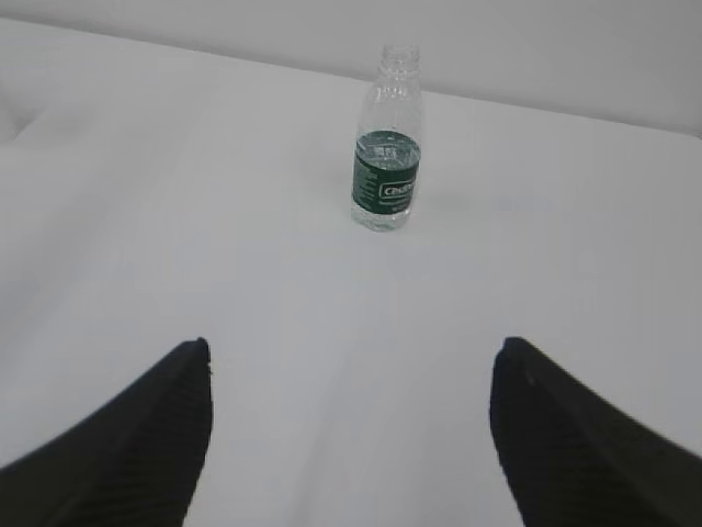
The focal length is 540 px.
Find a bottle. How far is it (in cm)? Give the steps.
Pixel: (388, 139)
Edges: (380, 231), (397, 46)
Apparent size = √((397 - 380)² + (231 - 46)²) = 186 px
Physical size ≈ 17.0 cm
Distance from the camera = focal length × physical size / apparent size = 540 × 17.0 / 186 = 49.4 cm
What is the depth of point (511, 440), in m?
0.10
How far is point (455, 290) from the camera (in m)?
0.47
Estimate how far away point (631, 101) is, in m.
0.69
